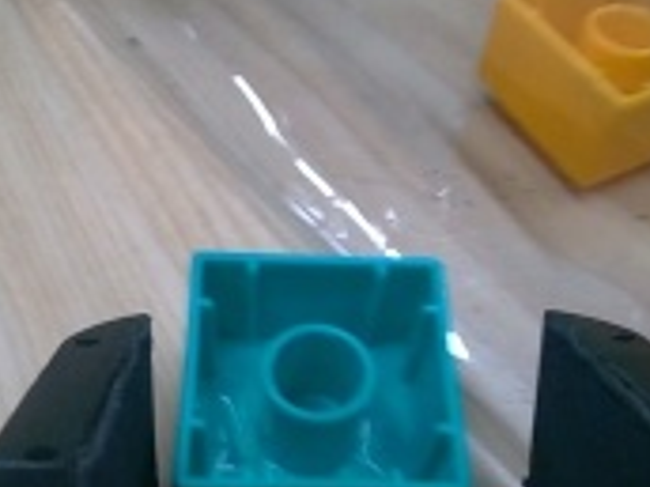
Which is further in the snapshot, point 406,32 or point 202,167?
point 406,32

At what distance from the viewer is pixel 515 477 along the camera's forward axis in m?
0.113

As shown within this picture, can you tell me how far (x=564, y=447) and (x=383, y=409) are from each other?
0.81 inches

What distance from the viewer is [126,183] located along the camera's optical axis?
0.140m

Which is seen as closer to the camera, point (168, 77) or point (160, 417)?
point (160, 417)

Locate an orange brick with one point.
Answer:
[621,58]

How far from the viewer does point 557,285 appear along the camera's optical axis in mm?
134

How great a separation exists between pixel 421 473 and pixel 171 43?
0.108 m

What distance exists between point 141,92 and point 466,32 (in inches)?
2.61

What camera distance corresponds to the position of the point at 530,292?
133 millimetres

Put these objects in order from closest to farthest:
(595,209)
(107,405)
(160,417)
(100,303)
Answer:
(107,405) < (160,417) < (100,303) < (595,209)

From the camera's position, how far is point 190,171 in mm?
143

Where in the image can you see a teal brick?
(319, 413)

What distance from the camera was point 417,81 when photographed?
0.161 metres

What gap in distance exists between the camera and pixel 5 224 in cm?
13.3

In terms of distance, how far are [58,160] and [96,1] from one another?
43 millimetres

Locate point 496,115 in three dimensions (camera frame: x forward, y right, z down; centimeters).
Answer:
(15.7, 3.2, -2.3)

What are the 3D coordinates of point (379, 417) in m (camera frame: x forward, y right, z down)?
(0.094, 0.006, 0.020)

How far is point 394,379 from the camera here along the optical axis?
0.308ft
